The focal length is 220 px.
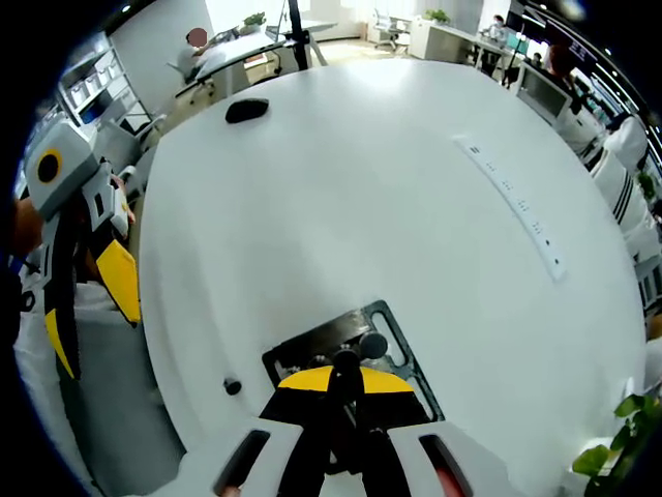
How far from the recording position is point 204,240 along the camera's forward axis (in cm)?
25.0

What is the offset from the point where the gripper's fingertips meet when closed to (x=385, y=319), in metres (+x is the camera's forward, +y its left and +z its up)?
(0.085, -0.039, 0.009)

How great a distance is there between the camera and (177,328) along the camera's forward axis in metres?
0.211

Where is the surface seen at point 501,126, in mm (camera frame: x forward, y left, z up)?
(336, -375, 327)

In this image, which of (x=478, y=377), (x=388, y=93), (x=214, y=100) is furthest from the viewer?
(x=214, y=100)

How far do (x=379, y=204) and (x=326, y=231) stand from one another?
0.239 ft

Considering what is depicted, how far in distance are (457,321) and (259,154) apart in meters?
0.358

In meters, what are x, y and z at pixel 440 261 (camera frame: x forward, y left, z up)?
(0.231, -0.111, 0.005)

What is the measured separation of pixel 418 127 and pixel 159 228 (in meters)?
0.469

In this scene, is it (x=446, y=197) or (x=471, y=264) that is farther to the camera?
(x=446, y=197)

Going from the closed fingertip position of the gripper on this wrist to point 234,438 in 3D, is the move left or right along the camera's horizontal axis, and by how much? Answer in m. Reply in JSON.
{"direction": "left", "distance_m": 0.036}

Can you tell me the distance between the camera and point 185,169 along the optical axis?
30.6 cm

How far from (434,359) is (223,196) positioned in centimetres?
33.8

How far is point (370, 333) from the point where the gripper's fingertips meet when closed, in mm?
30

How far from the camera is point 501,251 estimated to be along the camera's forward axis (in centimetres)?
23.3

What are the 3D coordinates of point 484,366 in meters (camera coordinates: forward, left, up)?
(0.188, -0.158, -0.111)

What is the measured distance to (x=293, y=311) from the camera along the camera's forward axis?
0.714 feet

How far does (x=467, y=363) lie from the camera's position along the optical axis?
7.53 inches

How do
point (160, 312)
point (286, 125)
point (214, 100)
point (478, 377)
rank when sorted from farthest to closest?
point (214, 100) > point (286, 125) > point (160, 312) > point (478, 377)

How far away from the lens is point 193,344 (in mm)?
205

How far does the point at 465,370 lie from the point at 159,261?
0.422m

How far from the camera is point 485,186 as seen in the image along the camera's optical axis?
0.881 feet

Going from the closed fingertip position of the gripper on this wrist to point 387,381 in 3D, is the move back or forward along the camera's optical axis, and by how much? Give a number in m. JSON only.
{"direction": "back", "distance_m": 0.037}

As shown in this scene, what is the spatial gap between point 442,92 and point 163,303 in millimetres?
701

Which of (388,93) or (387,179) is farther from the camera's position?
(388,93)

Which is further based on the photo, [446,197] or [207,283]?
[446,197]

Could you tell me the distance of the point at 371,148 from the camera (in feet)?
0.960
